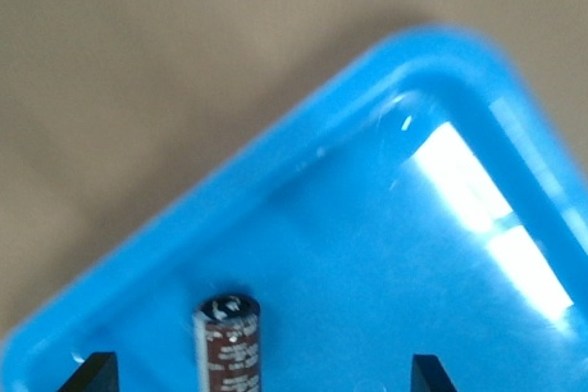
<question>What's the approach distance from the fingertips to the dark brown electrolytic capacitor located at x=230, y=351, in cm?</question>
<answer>about 4.8 cm</answer>
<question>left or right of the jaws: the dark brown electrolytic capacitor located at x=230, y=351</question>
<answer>left</answer>
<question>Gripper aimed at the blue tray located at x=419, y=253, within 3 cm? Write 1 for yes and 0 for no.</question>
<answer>0</answer>
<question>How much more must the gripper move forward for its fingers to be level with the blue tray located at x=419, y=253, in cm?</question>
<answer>about 6.2 cm</answer>
